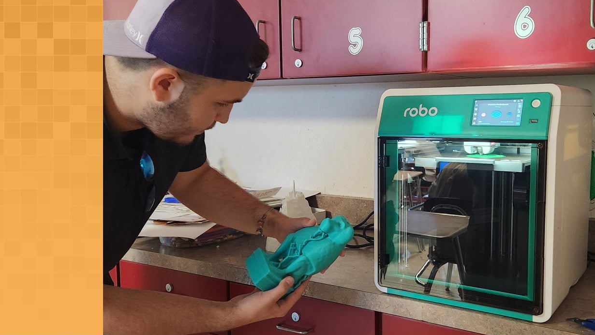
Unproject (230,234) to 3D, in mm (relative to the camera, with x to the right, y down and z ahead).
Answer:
(-245, 243, 1824)

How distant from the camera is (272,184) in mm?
2188

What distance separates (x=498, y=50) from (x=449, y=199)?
0.41 m

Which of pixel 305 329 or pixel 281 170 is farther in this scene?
pixel 281 170

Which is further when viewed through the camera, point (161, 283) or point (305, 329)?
point (161, 283)

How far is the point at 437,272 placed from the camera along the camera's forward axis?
4.10ft

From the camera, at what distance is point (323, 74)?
1.56 metres

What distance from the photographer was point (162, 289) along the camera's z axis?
5.53 feet

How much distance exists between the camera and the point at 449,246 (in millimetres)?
1228

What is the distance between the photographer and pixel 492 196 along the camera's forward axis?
3.78ft

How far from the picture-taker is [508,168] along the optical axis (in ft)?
3.67

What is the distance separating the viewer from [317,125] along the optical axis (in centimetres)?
204

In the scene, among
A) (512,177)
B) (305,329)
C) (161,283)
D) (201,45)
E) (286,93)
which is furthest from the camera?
(286,93)

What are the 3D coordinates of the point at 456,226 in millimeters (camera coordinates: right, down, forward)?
(382, 141, 1207)

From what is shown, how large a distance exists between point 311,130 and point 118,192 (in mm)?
999

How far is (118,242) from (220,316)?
0.34 metres

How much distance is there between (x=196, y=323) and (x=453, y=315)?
596mm

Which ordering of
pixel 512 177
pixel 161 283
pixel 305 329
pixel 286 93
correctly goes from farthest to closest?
1. pixel 286 93
2. pixel 161 283
3. pixel 305 329
4. pixel 512 177

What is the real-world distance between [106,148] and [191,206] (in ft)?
1.57

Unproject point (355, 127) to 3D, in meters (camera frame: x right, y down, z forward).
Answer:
(0.22, -0.16, 1.95)

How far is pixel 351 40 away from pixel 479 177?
0.58 meters

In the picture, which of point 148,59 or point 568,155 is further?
point 568,155

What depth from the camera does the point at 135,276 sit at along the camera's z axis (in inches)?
69.0
